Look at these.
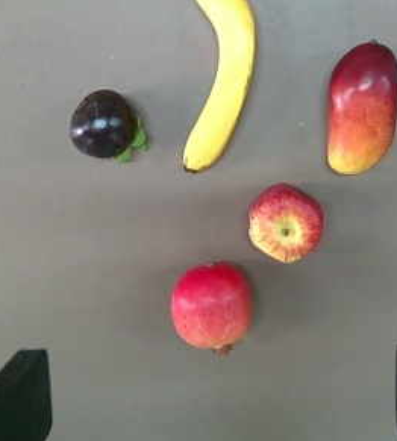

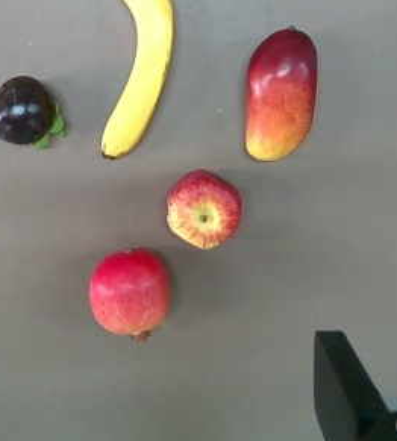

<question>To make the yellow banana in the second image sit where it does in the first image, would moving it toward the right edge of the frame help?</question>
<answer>Yes.</answer>
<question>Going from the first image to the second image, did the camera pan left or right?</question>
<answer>Right.</answer>
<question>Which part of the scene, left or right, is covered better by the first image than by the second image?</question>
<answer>Left.</answer>
